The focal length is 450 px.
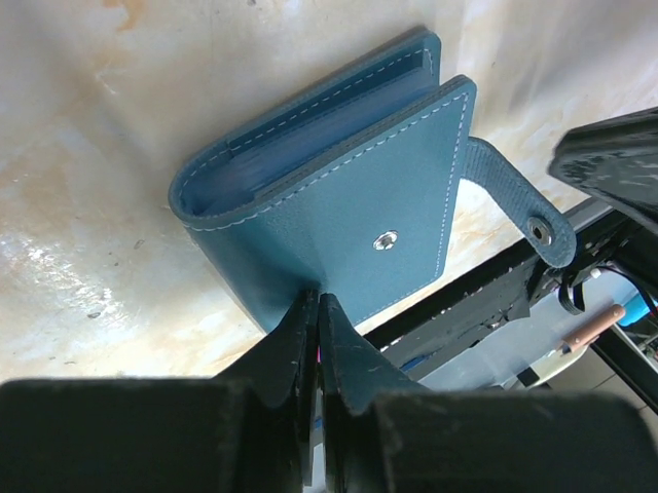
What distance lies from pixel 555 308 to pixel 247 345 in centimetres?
41.4

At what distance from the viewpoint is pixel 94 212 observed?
98mm

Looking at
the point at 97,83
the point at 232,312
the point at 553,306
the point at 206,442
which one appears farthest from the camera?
the point at 553,306

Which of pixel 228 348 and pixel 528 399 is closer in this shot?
pixel 528 399

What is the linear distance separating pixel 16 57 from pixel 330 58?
0.061 meters

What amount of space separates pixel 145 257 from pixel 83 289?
0.057 feet

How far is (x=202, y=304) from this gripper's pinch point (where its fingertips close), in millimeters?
38

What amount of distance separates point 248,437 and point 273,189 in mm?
67

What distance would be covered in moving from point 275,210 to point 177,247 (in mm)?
37

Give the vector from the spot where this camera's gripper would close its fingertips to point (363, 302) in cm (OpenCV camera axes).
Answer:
(1.7, 0.1, 1.2)

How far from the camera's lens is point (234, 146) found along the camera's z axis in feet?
0.331

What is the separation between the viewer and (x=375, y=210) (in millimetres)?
120

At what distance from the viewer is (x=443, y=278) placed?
25.0cm

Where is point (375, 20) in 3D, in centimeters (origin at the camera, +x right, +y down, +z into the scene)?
(1.0, -5.1, 10.0)

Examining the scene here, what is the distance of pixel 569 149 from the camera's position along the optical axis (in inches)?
5.50

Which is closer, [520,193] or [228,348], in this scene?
[520,193]

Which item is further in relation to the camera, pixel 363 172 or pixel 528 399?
pixel 363 172

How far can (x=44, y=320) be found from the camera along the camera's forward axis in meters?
0.114

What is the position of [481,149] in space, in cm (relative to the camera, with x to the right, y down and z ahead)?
(4.4, -2.8, 13.1)

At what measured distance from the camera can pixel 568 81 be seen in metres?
0.163

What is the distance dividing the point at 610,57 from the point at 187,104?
0.158 m

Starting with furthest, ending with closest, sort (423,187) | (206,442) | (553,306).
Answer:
(553,306) → (423,187) → (206,442)

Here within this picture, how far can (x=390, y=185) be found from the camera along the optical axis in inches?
4.51

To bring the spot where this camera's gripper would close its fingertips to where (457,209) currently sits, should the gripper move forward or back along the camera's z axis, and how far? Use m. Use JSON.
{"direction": "forward", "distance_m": 0.044}

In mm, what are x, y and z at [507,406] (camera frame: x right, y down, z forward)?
(13, 12, 33)

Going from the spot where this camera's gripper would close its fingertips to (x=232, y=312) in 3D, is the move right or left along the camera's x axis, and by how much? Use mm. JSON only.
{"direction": "left", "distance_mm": 31}

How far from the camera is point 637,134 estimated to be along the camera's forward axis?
127mm
